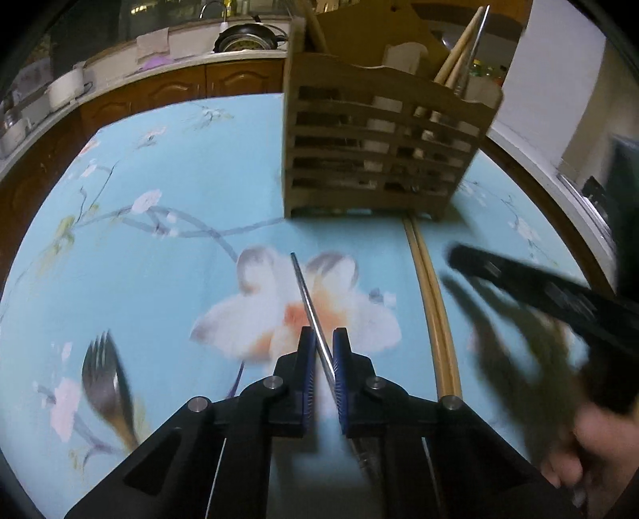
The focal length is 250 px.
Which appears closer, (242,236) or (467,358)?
(467,358)

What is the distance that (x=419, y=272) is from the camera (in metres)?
0.156

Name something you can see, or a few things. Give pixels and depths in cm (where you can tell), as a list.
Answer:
- slatted wooden utensil holder [380,159]: 13.8 cm
- thin metal chopstick [305,295]: 13.4 cm
- fork [104,375]
- blue flowered tablecloth [159,223]: 14.9 cm
- pan [248,38]

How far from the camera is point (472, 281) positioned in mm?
159

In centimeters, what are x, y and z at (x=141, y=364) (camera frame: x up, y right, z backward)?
(-4.7, -9.3, -9.5)

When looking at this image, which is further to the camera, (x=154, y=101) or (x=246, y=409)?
(x=154, y=101)

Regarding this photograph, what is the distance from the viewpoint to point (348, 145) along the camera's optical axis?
0.420ft

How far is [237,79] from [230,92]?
6.7 centimetres

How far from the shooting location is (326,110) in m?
0.105

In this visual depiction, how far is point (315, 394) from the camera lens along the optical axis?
4.13 inches

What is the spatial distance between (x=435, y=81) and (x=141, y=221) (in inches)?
9.63

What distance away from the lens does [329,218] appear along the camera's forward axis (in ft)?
0.564

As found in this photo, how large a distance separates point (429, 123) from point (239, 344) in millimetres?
163

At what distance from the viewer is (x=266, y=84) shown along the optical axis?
0.843m

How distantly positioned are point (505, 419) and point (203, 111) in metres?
0.482

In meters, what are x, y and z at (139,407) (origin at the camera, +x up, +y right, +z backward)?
(-0.066, -0.090, -0.082)

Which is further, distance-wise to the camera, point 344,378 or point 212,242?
point 212,242

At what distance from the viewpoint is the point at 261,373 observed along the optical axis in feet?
0.349
